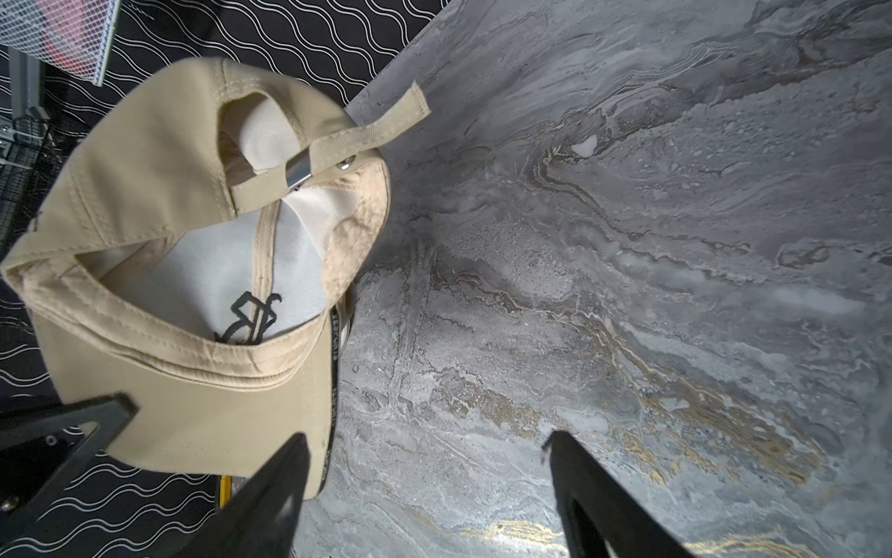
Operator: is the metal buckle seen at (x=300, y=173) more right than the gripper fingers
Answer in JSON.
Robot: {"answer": false}
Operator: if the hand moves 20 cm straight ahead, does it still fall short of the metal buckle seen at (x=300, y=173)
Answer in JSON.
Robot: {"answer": false}
